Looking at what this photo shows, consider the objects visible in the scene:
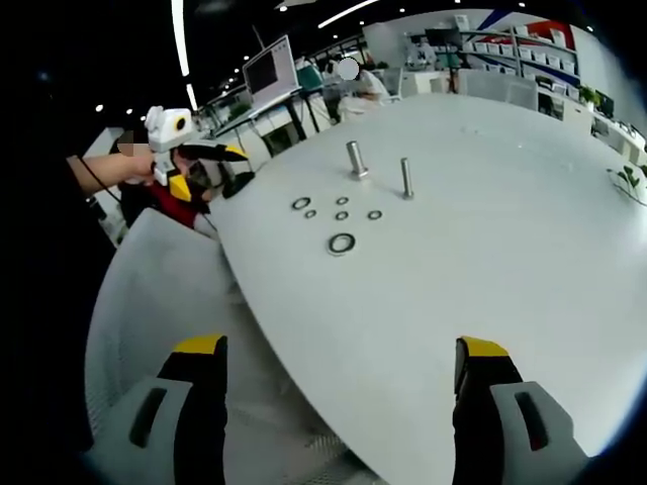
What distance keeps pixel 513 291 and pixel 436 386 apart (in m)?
0.11

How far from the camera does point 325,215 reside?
0.31 meters

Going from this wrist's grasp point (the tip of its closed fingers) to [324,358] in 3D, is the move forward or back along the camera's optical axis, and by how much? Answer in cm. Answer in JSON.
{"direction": "forward", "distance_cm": 4.2}

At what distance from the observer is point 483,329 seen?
13.5 centimetres

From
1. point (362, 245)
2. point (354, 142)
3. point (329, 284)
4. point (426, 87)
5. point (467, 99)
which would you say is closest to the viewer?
point (329, 284)

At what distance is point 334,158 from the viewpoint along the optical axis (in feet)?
1.50

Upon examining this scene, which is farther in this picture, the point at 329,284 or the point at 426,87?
the point at 426,87

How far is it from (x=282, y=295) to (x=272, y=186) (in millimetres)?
304

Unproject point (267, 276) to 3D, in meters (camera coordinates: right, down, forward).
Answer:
(-0.081, 0.038, 0.261)

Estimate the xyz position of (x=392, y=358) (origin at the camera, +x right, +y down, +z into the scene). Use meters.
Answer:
(0.049, 0.090, 0.150)

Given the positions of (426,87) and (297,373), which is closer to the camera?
(297,373)

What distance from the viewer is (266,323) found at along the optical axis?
0.21 meters

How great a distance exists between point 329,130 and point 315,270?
589 mm

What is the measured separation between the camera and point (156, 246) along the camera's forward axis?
0.24 meters

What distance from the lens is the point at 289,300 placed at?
0.22 m

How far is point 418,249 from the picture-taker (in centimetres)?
21.6

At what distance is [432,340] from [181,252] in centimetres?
35.3

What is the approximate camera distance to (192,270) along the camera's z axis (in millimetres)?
276

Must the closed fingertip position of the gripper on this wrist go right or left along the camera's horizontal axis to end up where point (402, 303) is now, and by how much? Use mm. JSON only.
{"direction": "right", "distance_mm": 60}

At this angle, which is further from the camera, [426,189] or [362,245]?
[426,189]

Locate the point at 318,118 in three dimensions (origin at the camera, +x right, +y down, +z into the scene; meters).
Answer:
(-0.135, -1.328, 1.952)

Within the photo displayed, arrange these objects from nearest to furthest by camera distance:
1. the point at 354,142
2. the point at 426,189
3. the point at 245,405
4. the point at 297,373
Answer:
the point at 245,405, the point at 297,373, the point at 426,189, the point at 354,142

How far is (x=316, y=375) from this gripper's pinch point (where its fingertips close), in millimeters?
60

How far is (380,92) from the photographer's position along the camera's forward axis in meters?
1.75

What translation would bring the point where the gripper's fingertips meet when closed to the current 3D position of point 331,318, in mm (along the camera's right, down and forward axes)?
(-5, 6, 68)

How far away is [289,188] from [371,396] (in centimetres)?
38.4

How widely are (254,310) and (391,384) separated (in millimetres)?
167
